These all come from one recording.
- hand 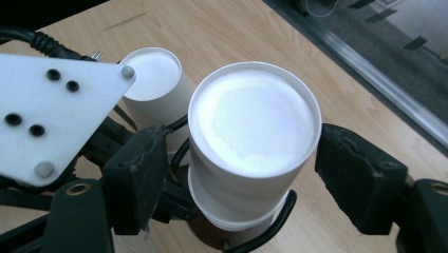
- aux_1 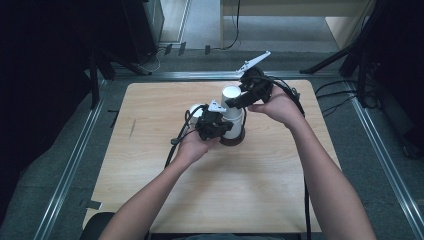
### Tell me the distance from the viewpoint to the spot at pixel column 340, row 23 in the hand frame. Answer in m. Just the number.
1.287

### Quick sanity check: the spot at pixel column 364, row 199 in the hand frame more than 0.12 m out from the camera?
No

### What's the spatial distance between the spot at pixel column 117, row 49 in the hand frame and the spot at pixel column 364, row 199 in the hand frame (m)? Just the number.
0.425

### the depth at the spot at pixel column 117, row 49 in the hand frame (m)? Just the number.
0.394

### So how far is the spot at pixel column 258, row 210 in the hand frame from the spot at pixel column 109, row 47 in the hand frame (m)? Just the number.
0.391

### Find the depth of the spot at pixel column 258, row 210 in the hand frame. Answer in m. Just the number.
0.133

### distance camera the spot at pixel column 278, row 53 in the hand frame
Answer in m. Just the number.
0.387

